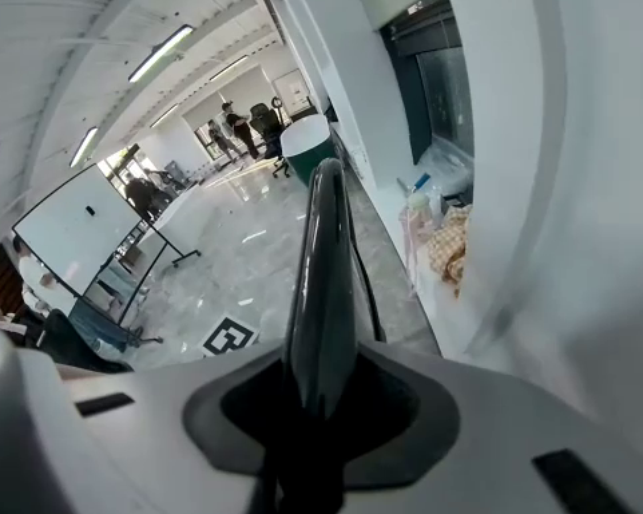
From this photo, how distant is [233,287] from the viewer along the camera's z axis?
70.44 inches

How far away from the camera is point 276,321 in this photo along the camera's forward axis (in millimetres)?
1340

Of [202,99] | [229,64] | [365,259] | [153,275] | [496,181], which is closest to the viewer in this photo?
[496,181]

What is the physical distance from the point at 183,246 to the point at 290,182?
186.4 centimetres

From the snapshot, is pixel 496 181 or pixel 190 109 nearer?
pixel 496 181

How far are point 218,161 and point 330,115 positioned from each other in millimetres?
3455

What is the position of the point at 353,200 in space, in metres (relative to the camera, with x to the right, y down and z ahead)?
(0.317, -0.557, 1.914)

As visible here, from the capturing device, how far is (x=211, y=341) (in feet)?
0.829

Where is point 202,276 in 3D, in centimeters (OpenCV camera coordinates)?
(-139.4, 24.5, 217.1)

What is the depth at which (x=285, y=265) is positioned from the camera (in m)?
1.686

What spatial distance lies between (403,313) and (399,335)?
0.401 ft

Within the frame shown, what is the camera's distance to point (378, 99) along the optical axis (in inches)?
29.31

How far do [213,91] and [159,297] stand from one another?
4.950 meters

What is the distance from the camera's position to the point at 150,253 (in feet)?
8.543

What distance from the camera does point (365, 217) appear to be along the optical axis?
1.667 meters

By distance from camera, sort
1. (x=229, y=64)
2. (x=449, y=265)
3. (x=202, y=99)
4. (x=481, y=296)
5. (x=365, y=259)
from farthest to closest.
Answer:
(x=202, y=99), (x=229, y=64), (x=365, y=259), (x=449, y=265), (x=481, y=296)

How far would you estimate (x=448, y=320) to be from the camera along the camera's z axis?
1.917ft

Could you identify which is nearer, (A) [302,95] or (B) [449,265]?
(B) [449,265]

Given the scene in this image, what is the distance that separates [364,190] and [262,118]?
2.402 metres

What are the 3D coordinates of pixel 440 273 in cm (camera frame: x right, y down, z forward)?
(36.1, 5.5, 56.3)

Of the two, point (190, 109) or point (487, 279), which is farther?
point (190, 109)

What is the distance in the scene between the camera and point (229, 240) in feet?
8.091

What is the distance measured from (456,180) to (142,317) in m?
3.579
